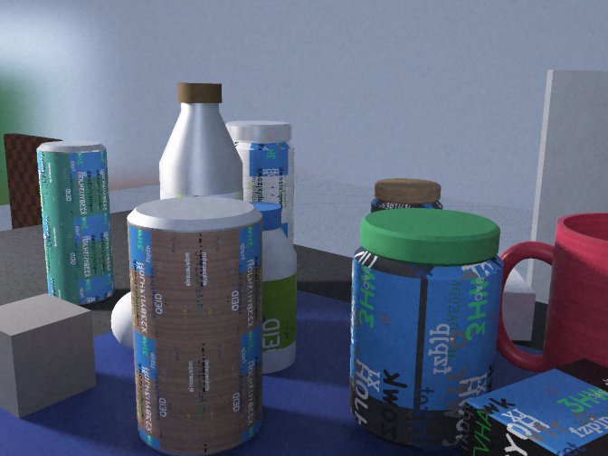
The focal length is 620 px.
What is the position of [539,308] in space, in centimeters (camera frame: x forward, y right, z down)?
(53.2, 20.4, 7.0)

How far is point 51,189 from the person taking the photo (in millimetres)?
497

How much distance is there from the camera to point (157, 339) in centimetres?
29.6

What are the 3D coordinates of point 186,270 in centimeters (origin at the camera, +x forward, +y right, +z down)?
(28.5, -5.3, 2.0)

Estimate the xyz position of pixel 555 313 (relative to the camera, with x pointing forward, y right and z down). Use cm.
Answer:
(32.3, 13.2, 4.5)

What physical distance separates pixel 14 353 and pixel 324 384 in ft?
0.59

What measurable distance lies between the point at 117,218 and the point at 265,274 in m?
0.53

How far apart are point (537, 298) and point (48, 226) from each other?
974 mm

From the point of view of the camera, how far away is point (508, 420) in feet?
0.74

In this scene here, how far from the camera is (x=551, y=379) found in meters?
0.26

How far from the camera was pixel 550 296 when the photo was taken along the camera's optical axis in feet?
1.09

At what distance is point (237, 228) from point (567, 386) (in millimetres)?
158

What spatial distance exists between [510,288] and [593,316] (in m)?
0.16

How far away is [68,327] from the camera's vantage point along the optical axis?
0.36 meters

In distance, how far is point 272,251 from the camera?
1.281ft

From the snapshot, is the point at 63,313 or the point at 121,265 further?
the point at 121,265

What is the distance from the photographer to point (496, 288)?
30.8 cm

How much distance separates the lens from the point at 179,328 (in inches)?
11.47

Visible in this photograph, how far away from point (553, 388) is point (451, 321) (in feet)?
0.20
